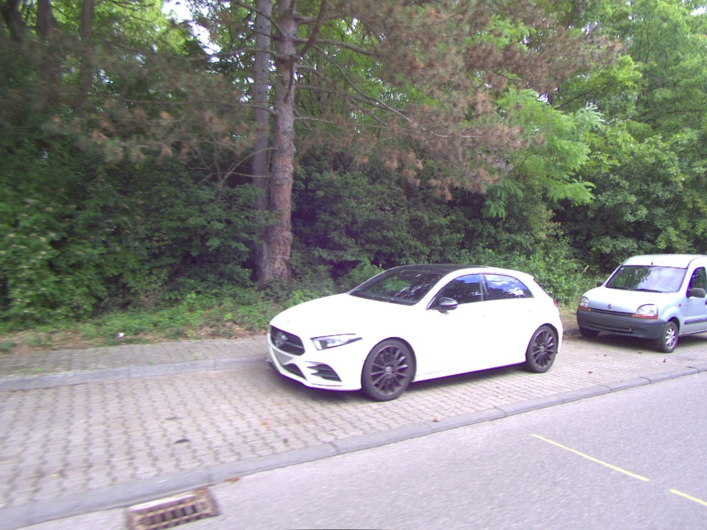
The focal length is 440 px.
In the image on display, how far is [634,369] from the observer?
6.49m

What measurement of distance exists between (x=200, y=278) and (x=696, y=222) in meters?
14.1

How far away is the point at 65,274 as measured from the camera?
6.63m

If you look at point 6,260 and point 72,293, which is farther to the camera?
point 72,293

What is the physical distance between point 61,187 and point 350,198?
5702 mm

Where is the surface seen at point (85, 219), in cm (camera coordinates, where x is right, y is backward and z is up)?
(-433, -691, 70)

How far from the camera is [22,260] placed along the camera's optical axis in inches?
235

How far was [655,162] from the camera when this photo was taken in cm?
1351

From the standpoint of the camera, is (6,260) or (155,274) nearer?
(6,260)

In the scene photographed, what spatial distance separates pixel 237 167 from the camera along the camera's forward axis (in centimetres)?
1017

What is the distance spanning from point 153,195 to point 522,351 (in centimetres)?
641

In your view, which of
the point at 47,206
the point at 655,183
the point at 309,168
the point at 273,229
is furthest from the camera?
the point at 655,183

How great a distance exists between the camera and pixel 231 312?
770cm

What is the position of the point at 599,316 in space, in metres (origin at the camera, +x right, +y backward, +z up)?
(4.77, -8.61, -0.95)

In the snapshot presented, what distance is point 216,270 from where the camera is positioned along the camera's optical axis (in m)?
8.82

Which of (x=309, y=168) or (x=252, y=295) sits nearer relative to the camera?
(x=252, y=295)

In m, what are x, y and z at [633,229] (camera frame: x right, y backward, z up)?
(9.51, -15.08, 1.14)

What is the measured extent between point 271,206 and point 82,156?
3.48 meters

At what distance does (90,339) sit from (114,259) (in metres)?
1.76

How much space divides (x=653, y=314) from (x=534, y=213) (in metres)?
4.52

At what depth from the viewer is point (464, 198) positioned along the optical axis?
1399 cm

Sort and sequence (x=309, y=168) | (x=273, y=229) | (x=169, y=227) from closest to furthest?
(x=169, y=227) → (x=273, y=229) → (x=309, y=168)

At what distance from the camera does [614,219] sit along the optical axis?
1363cm
